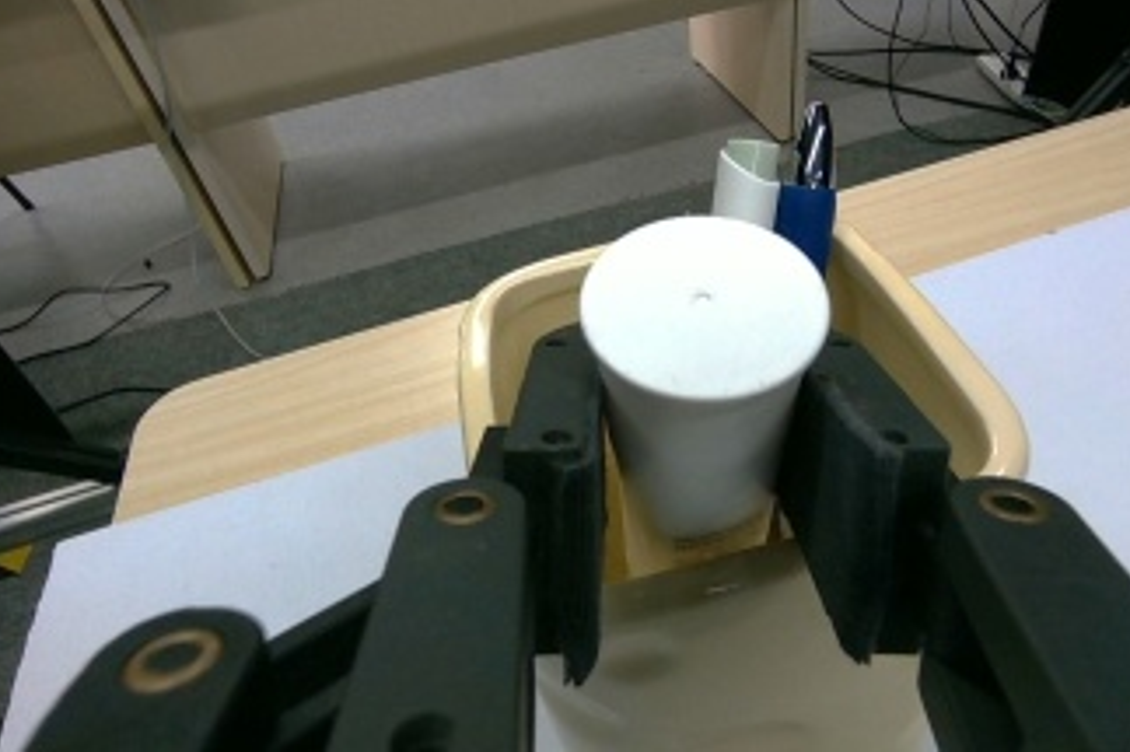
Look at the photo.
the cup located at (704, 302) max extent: 4.2 cm
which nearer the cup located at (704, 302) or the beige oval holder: the cup
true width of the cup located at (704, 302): 2.4 cm
